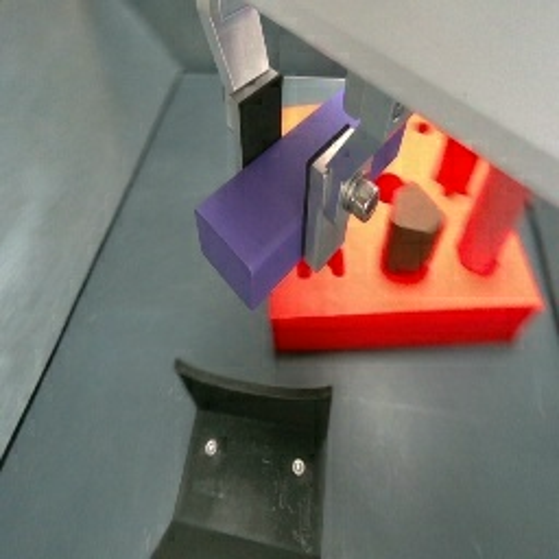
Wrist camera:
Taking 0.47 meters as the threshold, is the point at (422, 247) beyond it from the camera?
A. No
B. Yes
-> A
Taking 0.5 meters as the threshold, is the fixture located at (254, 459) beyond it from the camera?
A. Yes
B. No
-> B
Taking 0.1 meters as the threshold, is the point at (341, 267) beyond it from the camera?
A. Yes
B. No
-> A
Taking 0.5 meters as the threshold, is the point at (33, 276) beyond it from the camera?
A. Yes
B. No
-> B
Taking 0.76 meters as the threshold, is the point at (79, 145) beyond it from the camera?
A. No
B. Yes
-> A
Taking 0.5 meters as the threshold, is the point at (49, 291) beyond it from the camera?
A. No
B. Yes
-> A
